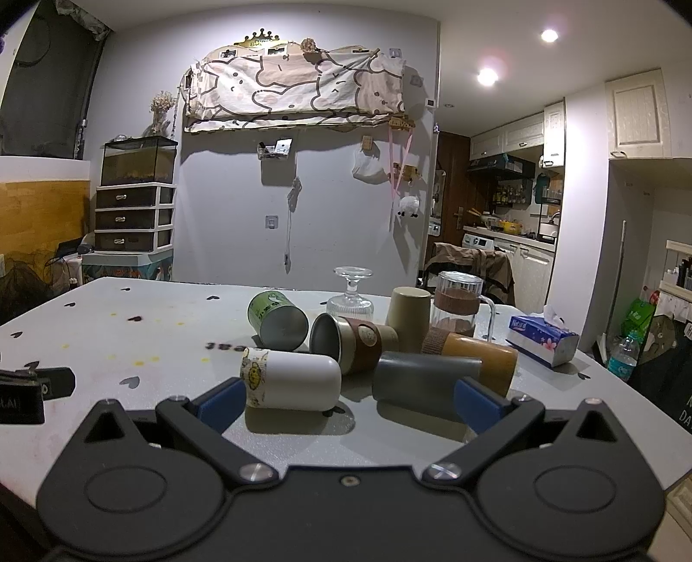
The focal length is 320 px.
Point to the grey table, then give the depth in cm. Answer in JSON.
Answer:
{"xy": [130, 346], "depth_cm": 39.3}

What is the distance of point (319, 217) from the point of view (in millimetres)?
1303

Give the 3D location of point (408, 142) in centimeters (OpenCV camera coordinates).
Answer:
(22.9, -65.6, 121.6)

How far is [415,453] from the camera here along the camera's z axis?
275 millimetres

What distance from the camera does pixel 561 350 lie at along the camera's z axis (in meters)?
0.452

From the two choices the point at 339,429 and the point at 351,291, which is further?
the point at 351,291

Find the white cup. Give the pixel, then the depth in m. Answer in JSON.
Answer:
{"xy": [294, 381], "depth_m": 0.300}

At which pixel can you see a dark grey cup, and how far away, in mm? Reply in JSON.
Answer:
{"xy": [424, 381], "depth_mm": 319}

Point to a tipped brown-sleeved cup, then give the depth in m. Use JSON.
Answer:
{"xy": [355, 346], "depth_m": 0.375}

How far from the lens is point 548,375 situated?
436 mm

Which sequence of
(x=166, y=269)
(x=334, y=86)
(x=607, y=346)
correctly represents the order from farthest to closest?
(x=607, y=346), (x=166, y=269), (x=334, y=86)

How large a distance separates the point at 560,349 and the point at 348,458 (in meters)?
0.399

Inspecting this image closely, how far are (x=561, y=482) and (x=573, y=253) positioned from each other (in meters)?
2.047

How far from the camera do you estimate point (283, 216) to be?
4.236 ft

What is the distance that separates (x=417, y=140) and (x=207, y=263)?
105.4cm

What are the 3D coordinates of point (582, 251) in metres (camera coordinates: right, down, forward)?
(1.335, -0.283, 1.522)

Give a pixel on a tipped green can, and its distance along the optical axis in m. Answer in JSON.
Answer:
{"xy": [277, 320], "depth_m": 0.433}

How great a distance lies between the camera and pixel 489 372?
0.342 m

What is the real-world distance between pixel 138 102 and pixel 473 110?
2.476 meters

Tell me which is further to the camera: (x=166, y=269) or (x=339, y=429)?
(x=166, y=269)

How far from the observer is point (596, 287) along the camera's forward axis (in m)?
1.418

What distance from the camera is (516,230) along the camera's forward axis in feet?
8.774
